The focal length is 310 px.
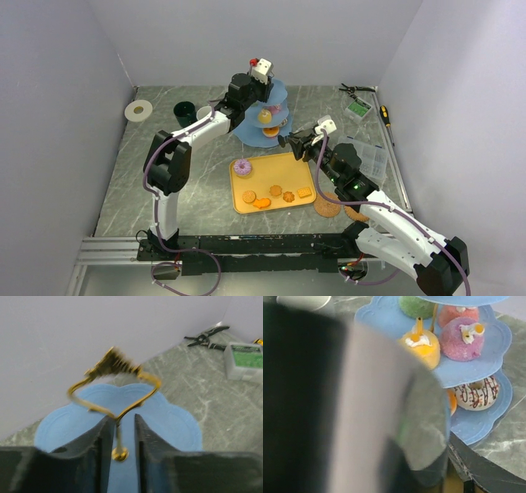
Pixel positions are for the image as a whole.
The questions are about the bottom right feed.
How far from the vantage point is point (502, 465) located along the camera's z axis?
411mm

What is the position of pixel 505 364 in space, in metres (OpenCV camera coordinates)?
(0.187, -0.051, 0.522)

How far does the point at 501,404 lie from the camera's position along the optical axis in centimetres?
45.8

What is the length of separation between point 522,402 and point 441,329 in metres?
0.18

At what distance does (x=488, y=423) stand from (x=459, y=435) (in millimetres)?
46

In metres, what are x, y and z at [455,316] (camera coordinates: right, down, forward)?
(0.077, -0.097, 0.389)

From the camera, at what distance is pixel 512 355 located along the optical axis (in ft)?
1.75

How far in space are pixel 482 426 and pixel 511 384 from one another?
0.349ft

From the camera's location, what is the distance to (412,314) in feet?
1.36

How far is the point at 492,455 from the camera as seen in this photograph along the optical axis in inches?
16.52

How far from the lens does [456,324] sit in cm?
38.0

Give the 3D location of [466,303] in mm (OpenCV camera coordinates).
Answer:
(70, -88, 298)

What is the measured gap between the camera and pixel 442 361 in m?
0.39

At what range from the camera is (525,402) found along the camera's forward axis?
472 mm

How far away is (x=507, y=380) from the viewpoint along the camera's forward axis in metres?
0.49
